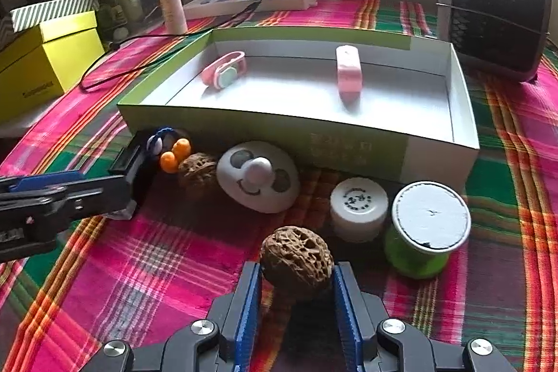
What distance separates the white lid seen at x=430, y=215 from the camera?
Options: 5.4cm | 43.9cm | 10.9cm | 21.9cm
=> 10.9cm
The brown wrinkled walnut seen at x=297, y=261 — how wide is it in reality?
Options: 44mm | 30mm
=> 30mm
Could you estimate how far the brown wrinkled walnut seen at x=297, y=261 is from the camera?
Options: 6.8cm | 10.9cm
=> 10.9cm
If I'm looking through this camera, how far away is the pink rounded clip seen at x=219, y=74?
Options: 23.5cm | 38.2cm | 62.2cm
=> 23.5cm
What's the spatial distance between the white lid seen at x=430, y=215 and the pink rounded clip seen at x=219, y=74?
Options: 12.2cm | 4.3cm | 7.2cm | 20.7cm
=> 20.7cm
